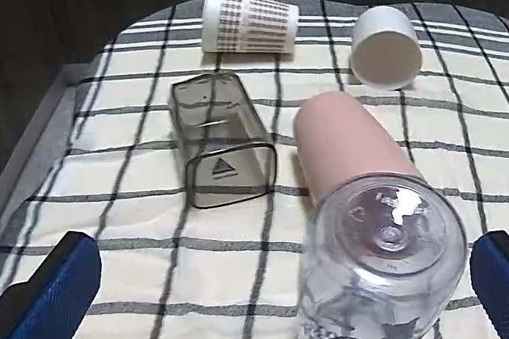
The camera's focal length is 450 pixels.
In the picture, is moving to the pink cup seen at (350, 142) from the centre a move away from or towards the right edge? Towards.
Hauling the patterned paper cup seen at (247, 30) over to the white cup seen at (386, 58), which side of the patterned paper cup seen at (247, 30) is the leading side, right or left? Right.
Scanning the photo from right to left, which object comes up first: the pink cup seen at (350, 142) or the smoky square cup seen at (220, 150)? The pink cup.
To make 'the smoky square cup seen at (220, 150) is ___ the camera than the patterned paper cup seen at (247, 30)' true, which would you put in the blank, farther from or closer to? Closer to.
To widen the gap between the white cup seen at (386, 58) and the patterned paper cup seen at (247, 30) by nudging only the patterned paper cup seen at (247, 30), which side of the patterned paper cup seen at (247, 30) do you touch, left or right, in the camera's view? Right.
